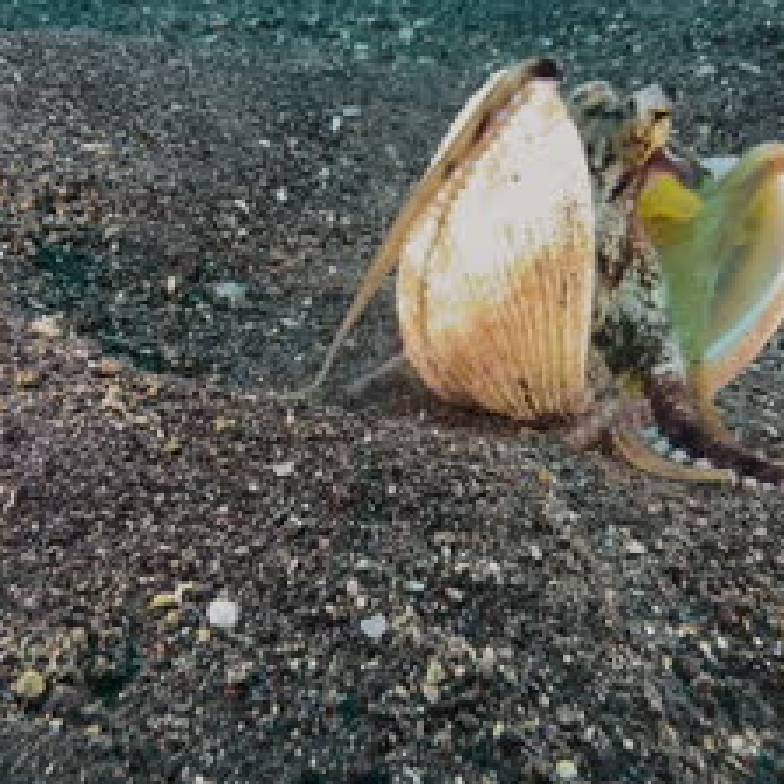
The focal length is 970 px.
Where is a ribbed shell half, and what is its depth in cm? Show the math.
Pixel: (495, 257)
Opposite edges: (477, 407), (519, 64)
Size in pixels = sqrt((519 - 477)^2 + (407 - 64)^2) = 346 px
True size ≈ 7.0 cm
Distance from the camera = focal length * true size / size in pixels = 970 * 7.0 / 346 = 19.6 cm
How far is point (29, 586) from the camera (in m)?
0.173
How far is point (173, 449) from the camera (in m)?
0.205
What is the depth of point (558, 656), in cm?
16.9
